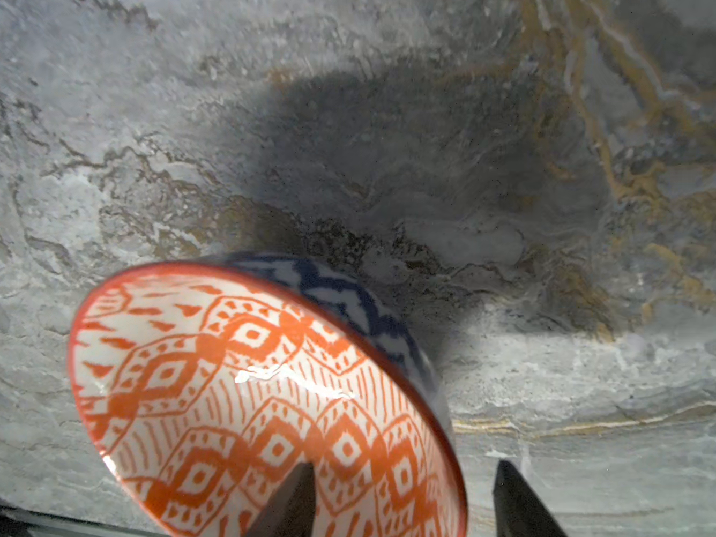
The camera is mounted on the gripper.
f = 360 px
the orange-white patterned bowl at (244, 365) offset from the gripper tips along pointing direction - 4.9 centimetres.
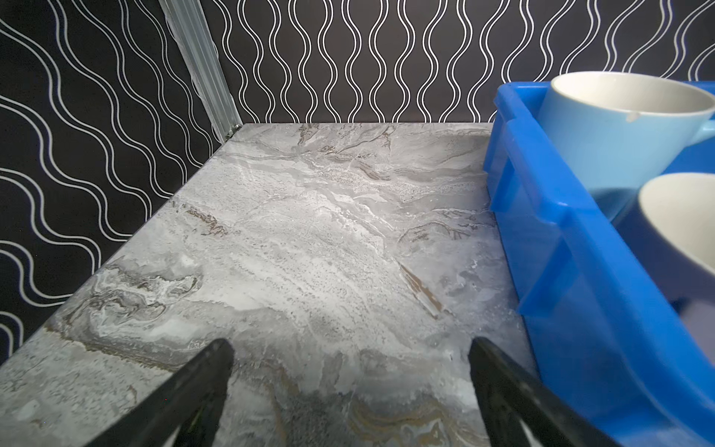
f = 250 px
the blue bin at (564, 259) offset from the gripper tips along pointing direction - 3.7 centimetres.
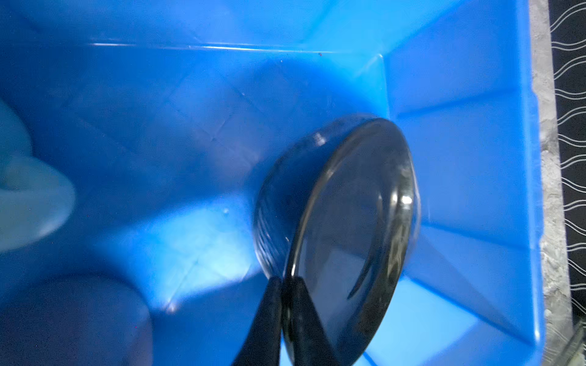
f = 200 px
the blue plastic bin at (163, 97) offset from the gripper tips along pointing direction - 7.5 centimetres.
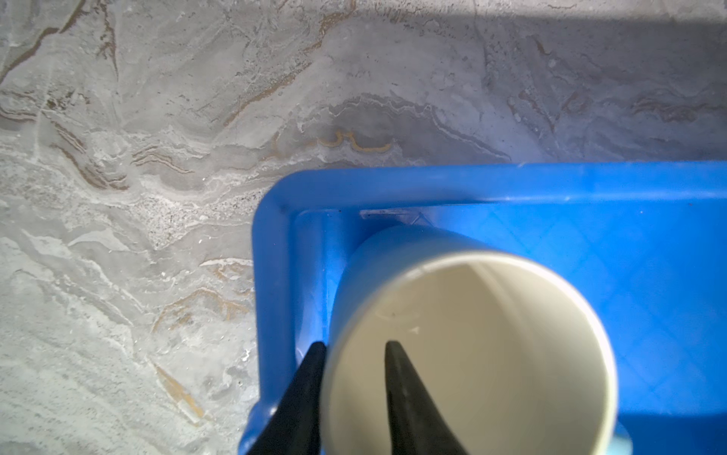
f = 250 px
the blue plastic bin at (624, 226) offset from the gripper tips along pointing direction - 9.4 centimetres.
